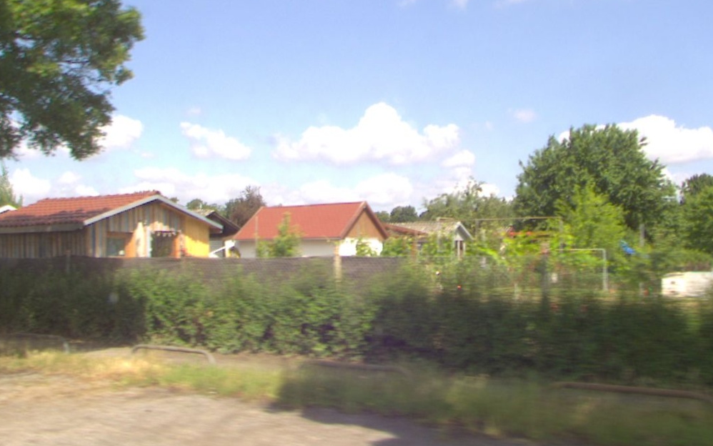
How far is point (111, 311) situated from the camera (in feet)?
40.7

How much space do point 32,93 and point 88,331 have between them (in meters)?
4.26

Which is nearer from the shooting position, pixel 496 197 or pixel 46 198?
pixel 46 198

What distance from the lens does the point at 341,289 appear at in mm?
10321

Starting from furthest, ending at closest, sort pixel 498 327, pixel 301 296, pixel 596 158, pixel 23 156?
pixel 596 158
pixel 23 156
pixel 301 296
pixel 498 327

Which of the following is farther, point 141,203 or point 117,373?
point 141,203

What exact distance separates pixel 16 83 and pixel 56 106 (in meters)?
0.67

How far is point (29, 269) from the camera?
14440mm

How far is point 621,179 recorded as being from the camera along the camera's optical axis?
44566 millimetres

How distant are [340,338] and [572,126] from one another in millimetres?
41268

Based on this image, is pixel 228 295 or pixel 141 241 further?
pixel 141 241

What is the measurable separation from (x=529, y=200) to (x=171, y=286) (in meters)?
38.4

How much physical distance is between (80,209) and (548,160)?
34970 millimetres

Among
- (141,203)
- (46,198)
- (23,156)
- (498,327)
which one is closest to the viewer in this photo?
(498,327)

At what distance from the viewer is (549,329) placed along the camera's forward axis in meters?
8.50

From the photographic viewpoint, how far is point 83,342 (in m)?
12.3

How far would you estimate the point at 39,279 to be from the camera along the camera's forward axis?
14.2 m

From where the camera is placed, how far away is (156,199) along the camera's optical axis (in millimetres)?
18422

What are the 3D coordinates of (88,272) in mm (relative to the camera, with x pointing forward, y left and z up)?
(13797, 5362, -962)

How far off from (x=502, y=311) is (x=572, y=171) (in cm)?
3895

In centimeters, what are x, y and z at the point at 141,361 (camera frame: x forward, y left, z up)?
(905, 283, -175)

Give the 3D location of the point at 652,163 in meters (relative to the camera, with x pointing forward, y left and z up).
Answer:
(43.82, -18.07, 3.47)

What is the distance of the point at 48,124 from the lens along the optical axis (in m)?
11.8
